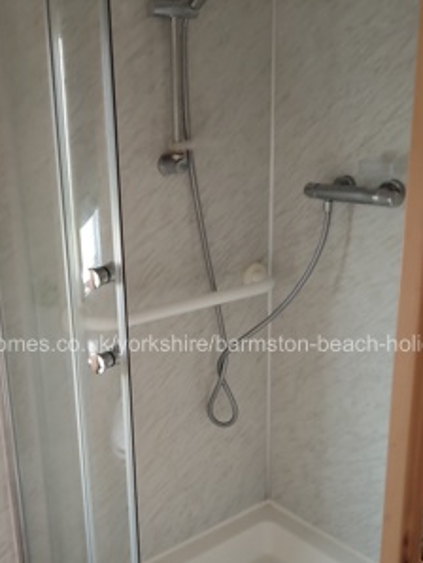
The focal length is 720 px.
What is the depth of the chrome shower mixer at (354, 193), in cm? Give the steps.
Edge pixels: (303, 188), (405, 193)
Physical span ~ 25.8 cm
Span in pixels = sqrt((405 - 303)**2 + (193 - 188)**2) = 102 px
Depth = focal length * physical span / span in pixels = 720 * 25.8 / 102 = 182.1 cm
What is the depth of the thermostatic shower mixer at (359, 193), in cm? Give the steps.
Edge pixels: (303, 188), (405, 194)
Physical span ~ 25.8 cm
Span in pixels = sqrt((405 - 303)**2 + (194 - 188)**2) = 102 px
Depth = focal length * physical span / span in pixels = 720 * 25.8 / 102 = 182.1 cm
